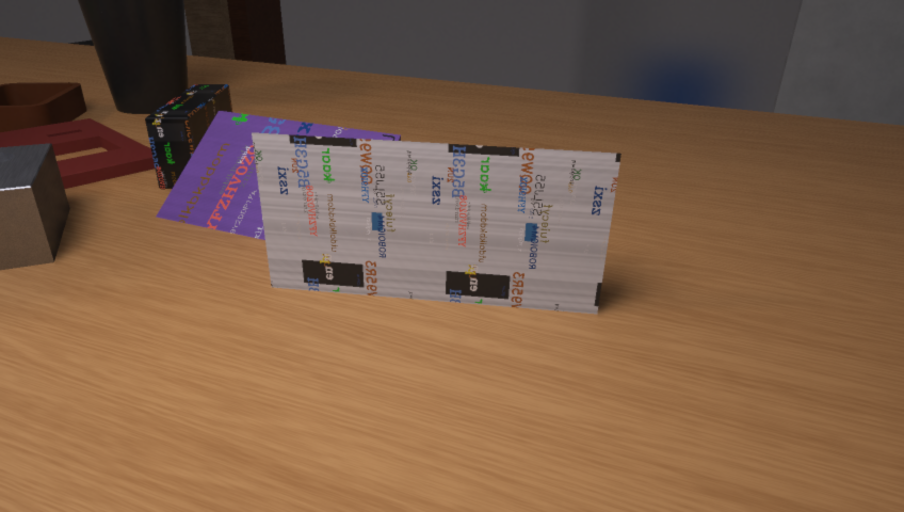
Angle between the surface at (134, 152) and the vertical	90 degrees
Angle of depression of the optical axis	27 degrees
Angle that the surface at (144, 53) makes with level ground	84 degrees
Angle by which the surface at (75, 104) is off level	90 degrees
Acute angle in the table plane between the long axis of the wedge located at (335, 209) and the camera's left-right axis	7 degrees
